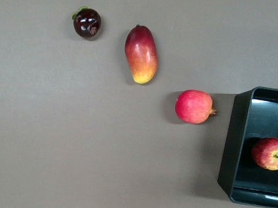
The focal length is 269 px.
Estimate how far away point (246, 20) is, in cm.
59.9
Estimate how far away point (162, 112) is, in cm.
63.8
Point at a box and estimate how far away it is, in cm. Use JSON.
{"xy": [236, 148], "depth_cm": 56.2}
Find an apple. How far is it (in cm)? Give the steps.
Location: (272, 153)
Endpoints: (271, 137), (271, 170)
Size in pixels = 170 - 137 = 33 px
Real size: about 7.1 cm
Distance from the camera = focal length * real size / size in pixels = 269 * 7.1 / 33 = 57.9 cm
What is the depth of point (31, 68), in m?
0.64
